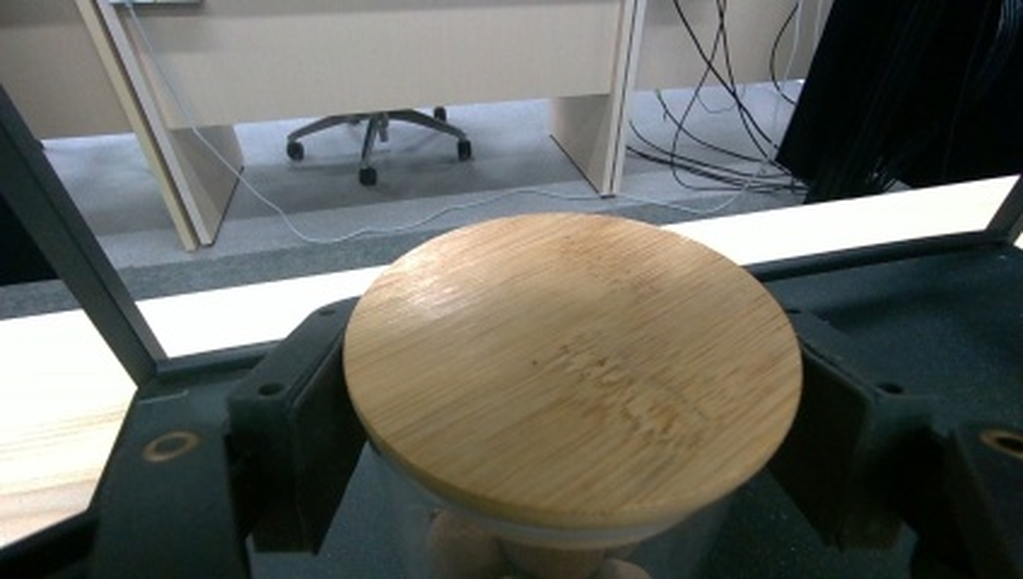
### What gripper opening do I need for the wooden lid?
5.4 cm.

